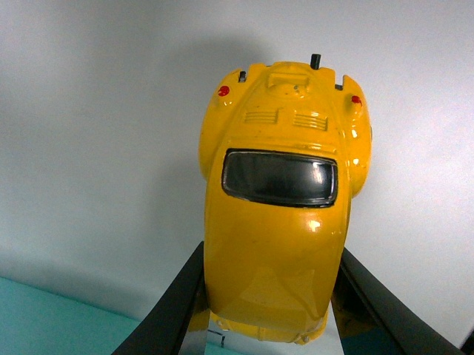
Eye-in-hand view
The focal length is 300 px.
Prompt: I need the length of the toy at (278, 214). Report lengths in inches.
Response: 3.0in

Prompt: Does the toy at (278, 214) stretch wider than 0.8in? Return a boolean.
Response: True

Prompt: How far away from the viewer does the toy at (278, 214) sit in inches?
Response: 2.6in

